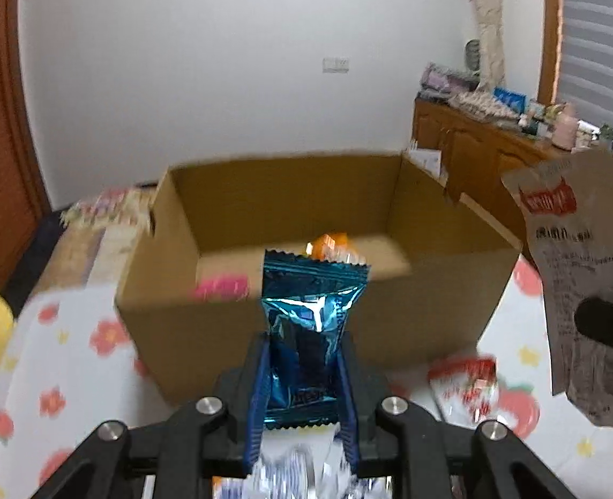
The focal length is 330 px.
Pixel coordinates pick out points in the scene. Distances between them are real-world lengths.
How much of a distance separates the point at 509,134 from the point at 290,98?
1.27 meters

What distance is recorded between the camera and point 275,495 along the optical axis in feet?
0.56

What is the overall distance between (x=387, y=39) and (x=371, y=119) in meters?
0.57

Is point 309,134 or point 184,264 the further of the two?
point 309,134

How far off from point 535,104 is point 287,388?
203.3cm

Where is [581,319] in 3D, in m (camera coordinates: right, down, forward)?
(0.132, 0.033, 0.115)

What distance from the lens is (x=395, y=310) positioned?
226 millimetres

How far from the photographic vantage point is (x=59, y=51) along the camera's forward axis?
1240mm

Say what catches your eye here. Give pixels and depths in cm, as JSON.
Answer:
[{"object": "shiny blue snack packet", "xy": [310, 310], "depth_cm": 10.7}, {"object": "floral cloth", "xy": [55, 386], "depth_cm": 23.7}, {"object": "orange packet", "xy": [334, 245], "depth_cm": 41.5}]

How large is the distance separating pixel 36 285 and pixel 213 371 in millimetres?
727

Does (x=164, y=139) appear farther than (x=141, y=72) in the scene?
Yes

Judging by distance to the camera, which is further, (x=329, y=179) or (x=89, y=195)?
(x=89, y=195)

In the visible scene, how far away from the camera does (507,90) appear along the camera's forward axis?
5.287 feet

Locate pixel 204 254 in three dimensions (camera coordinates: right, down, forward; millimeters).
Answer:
(-135, 6, 423)

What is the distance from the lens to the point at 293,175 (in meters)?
0.40

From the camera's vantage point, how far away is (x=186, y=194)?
379 mm

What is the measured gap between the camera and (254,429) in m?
0.07

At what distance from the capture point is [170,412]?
0.777 feet
